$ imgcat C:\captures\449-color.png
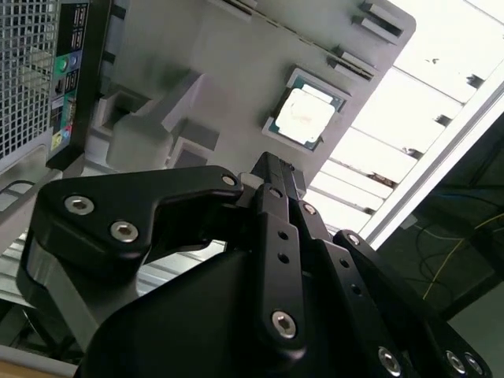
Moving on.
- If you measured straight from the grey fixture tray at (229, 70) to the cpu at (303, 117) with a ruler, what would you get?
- around 3.0 in
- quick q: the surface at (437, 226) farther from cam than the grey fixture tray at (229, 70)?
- yes
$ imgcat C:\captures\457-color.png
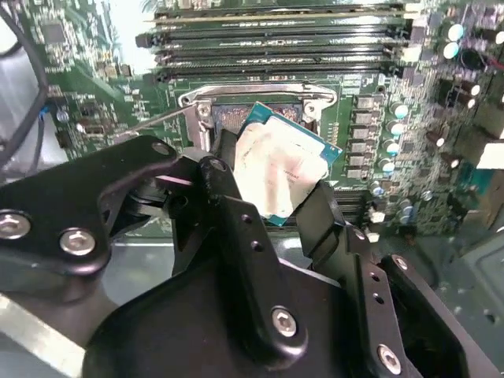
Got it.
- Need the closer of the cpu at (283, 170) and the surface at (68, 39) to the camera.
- the cpu at (283, 170)
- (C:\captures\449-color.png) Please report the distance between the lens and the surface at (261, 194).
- around 4.9 in
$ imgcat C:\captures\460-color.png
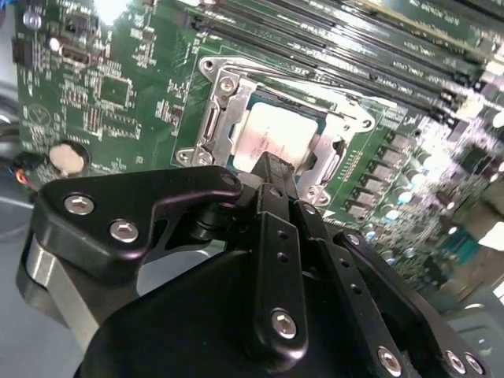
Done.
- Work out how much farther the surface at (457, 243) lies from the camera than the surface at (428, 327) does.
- around 5.2 in
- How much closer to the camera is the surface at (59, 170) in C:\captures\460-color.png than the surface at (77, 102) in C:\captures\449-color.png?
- 3.4 in
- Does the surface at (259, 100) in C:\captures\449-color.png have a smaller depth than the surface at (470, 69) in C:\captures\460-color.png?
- no
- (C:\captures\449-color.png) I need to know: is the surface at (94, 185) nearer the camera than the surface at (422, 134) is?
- yes
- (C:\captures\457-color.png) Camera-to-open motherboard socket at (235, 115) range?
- around 8.1 in
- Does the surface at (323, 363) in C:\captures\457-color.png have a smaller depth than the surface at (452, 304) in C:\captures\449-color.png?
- yes
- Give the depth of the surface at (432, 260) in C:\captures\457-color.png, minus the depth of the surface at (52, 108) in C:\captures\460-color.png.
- 2.5 in
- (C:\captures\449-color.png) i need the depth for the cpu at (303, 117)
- around 10.9 in
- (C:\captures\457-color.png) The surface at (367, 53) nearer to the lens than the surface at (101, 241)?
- no
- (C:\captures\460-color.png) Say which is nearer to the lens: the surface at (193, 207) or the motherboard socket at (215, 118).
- the surface at (193, 207)
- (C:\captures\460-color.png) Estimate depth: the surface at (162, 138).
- around 7.3 in
